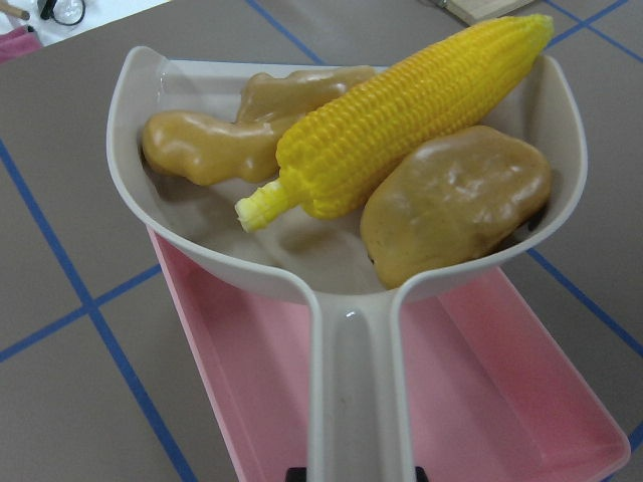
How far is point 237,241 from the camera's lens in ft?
0.739

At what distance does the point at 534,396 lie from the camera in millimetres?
379

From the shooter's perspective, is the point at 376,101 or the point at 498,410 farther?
the point at 498,410

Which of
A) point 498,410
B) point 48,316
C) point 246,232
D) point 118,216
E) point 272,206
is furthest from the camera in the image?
point 118,216

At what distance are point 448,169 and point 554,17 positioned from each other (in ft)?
2.263

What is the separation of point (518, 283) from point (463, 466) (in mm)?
193

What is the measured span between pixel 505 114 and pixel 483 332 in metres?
0.226

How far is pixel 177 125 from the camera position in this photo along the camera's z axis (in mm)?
216

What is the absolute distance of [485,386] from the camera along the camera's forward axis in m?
0.421

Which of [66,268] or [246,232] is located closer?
[246,232]

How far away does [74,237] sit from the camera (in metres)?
0.487

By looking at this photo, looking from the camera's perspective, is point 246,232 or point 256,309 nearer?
point 246,232

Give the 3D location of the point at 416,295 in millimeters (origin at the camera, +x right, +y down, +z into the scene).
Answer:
(34, 19, 168)

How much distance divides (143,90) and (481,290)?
30.4 cm

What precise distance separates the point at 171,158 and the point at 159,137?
0.036ft

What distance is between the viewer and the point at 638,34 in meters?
0.714

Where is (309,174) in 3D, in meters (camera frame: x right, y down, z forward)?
(-0.005, -0.030, 0.202)

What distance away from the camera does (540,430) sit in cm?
38.7

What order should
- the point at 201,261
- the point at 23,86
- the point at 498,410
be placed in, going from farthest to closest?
the point at 23,86, the point at 498,410, the point at 201,261

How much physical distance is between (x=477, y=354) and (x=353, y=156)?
30.0 cm

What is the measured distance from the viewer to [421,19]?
0.706 metres

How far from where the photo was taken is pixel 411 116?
21.1cm

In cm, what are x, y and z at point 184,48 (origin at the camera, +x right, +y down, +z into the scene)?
(-19.0, -27.0, 64.6)
